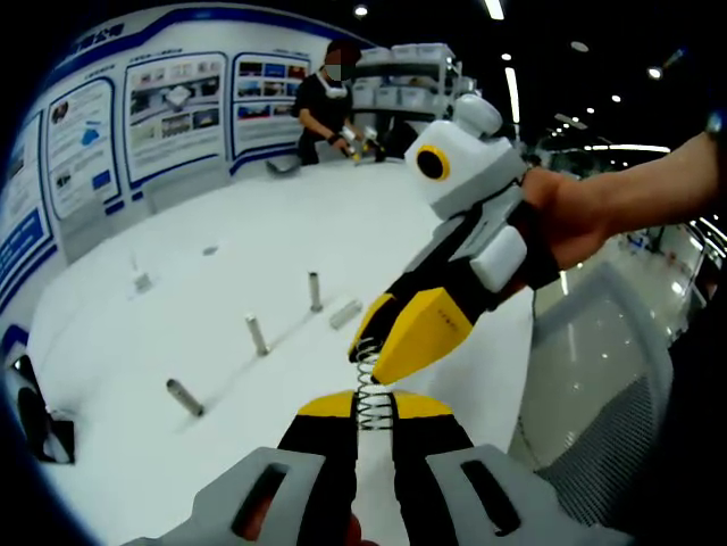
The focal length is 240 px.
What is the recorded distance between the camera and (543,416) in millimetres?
196

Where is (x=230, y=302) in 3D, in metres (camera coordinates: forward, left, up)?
(0.319, 0.206, -0.035)

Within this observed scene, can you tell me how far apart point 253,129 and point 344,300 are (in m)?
2.317

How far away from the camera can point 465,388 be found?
0.230 metres

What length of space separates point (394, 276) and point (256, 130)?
2310 mm

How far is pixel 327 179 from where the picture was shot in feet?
3.137

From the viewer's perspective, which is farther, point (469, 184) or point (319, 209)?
point (319, 209)

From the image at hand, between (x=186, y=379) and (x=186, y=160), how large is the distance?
207.0 cm

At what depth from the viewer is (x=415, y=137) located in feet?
6.835

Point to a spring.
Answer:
(372, 397)

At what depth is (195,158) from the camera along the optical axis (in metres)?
1.470

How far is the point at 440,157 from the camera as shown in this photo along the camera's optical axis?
13.7 cm

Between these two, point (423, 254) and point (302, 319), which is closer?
point (423, 254)

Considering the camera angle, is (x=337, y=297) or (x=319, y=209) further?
(x=319, y=209)

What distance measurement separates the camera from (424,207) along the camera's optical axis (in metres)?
0.708

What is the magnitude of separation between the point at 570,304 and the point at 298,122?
280.2 centimetres

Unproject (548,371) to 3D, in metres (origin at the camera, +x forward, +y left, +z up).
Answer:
(0.242, -0.246, -0.126)

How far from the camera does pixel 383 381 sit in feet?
0.342
